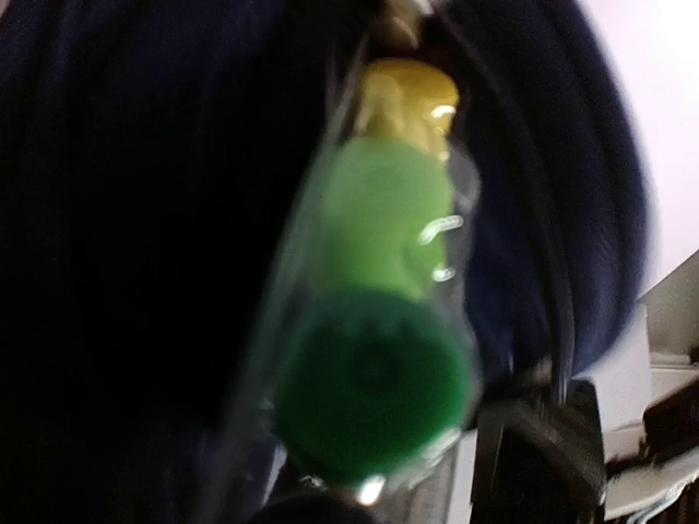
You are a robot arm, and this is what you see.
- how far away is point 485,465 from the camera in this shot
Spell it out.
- Thirteen centimetres.
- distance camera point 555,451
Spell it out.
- Twelve centimetres.
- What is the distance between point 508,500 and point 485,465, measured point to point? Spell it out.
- Three centimetres.
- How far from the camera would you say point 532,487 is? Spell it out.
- Thirteen centimetres.
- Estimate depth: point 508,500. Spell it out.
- Thirteen centimetres.
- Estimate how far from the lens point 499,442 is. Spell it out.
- Thirteen centimetres.
